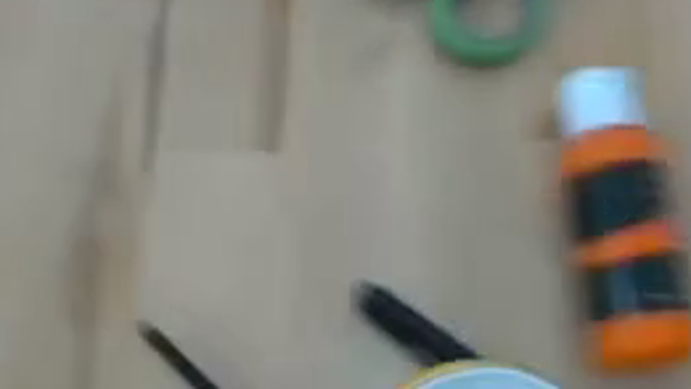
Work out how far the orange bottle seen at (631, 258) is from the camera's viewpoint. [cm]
Looks like 26.5 centimetres.
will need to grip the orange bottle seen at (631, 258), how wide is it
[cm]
It's about 3.0 centimetres across.
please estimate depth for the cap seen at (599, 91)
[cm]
28.3 centimetres or so.
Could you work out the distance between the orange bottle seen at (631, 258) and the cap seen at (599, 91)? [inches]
The distance is about 2.3 inches.
